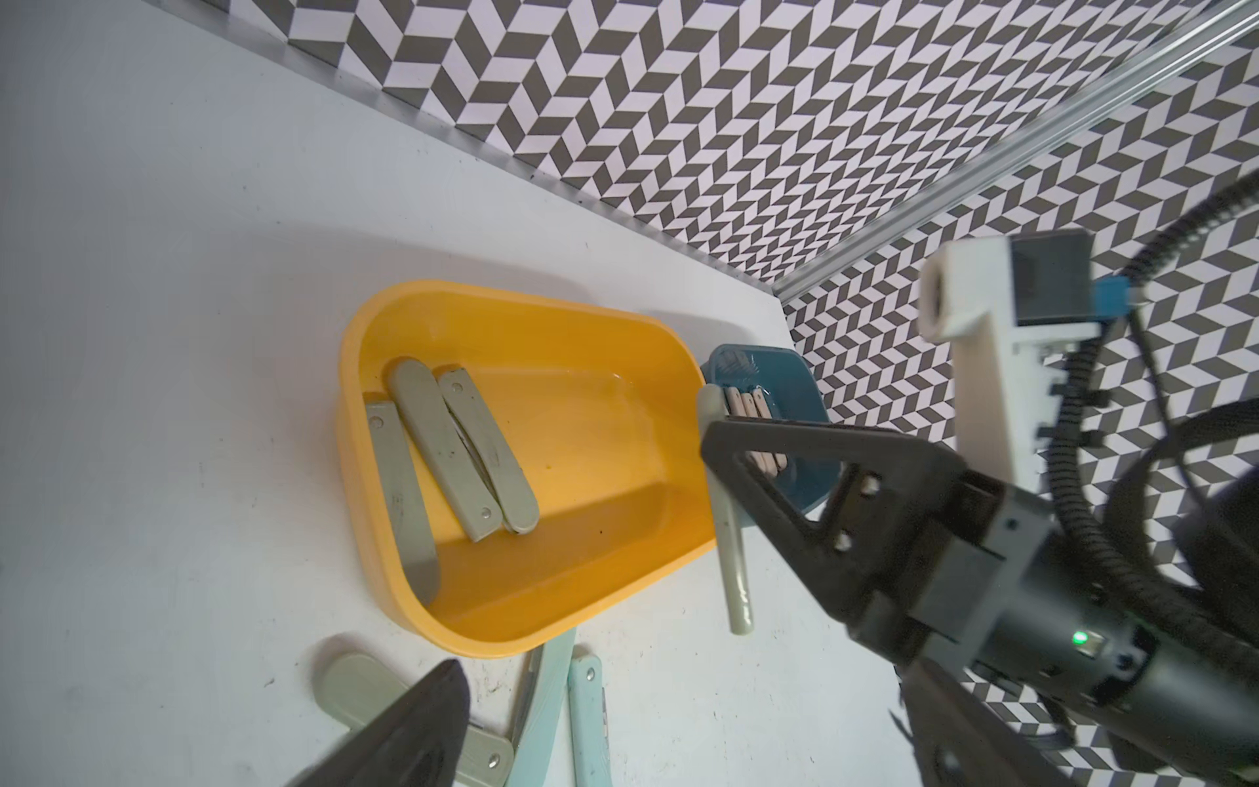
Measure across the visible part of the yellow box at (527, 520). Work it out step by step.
Real size ≈ 17.2 cm
Endpoints: (510, 292), (537, 645)
Apparent size = sqrt((537 - 510)^2 + (645 - 292)^2) = 354 px
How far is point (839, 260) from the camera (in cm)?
73.5
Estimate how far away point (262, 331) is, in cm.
21.6
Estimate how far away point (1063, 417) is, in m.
0.147
